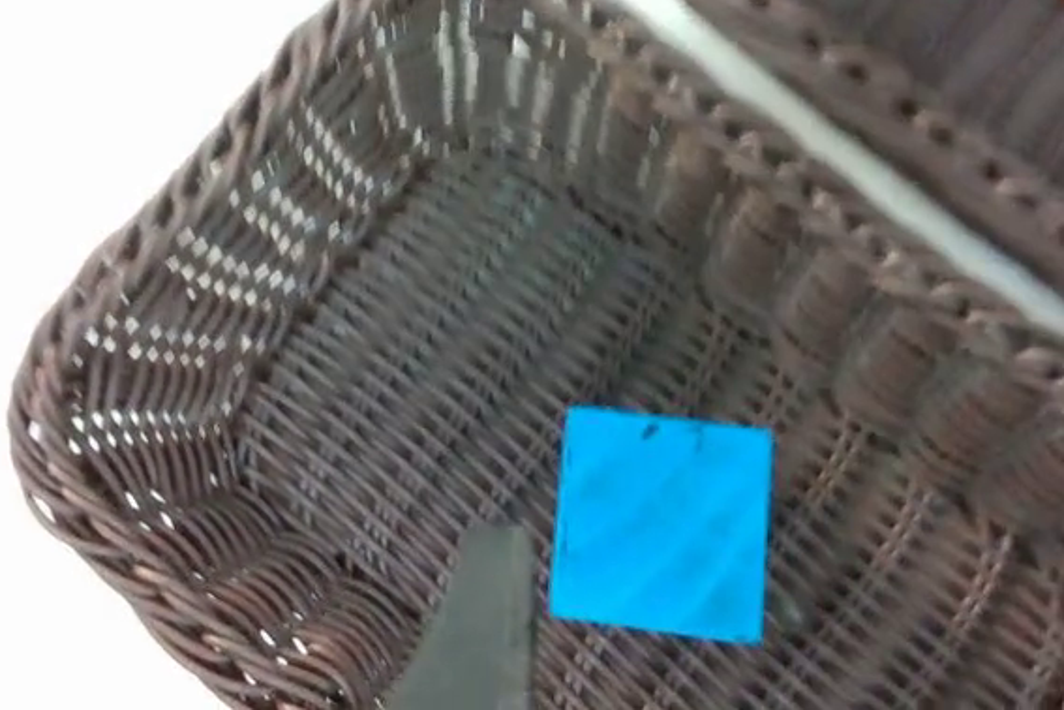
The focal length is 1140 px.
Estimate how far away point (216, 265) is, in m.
0.31
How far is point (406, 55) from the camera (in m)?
0.31
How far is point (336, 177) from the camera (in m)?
0.32
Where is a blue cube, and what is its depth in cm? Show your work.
Location: (661, 517)
Edges: (652, 629), (676, 418)
Span in pixels = sqrt((676 - 652)**2 + (629 - 418)**2) = 212 px
Real span ~ 4.9 cm
Depth = focal length * real span / span in pixels = 1140 * 4.9 / 212 = 26.3 cm
